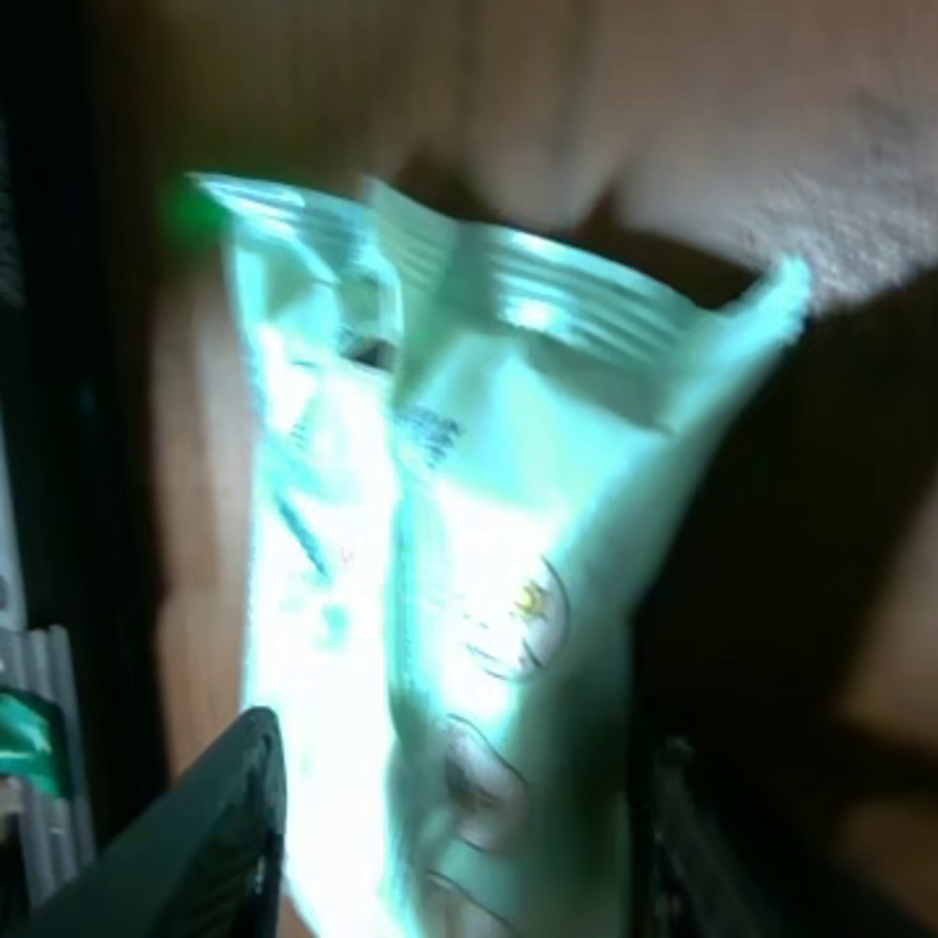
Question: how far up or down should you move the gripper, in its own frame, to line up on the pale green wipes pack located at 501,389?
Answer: The gripper should go 4.3 centimetres up.

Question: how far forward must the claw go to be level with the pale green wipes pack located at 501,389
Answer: Estimated 0.8 centimetres.

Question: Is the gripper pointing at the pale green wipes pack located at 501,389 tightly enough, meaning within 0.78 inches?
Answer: No

